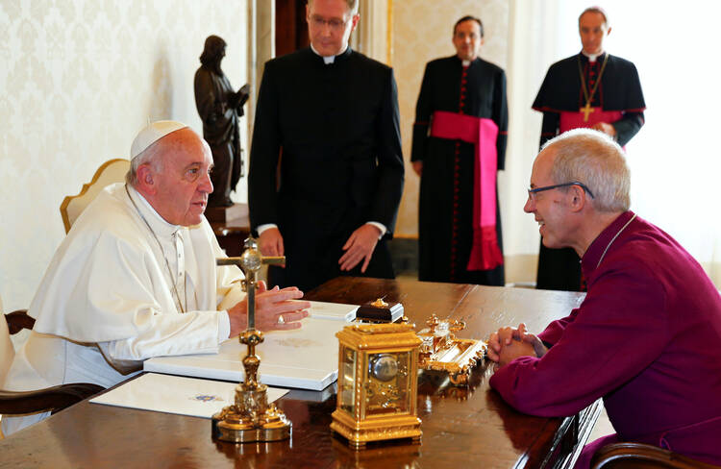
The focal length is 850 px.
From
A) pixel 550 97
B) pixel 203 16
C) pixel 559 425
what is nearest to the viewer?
pixel 559 425

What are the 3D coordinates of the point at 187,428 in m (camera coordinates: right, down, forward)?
(-0.34, 0.38, 1.68)

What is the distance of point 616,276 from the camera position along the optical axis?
6.60 ft

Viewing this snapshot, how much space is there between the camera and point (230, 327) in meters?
2.30

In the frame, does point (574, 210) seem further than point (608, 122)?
No

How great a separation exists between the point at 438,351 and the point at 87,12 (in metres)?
2.83

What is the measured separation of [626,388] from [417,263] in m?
6.69

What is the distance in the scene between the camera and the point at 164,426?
5.54ft

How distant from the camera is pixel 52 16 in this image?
3891mm

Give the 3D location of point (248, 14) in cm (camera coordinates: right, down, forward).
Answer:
(-82, -162, 627)

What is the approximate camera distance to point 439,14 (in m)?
8.58

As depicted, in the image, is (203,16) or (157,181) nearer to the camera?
(157,181)

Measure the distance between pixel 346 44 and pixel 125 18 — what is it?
131 cm

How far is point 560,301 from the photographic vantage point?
10.6 ft

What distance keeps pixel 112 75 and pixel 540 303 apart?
2.55m

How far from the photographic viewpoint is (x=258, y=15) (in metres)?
6.74

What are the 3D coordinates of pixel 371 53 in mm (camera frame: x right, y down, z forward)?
(110, -1804, 8484)

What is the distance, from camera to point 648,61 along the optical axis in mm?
7766

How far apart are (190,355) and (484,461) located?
928 millimetres

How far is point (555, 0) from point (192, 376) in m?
6.85

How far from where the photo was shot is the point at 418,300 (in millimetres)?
3137

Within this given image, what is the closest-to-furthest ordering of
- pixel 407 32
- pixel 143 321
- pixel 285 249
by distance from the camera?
pixel 143 321 < pixel 285 249 < pixel 407 32

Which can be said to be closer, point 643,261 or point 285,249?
point 643,261
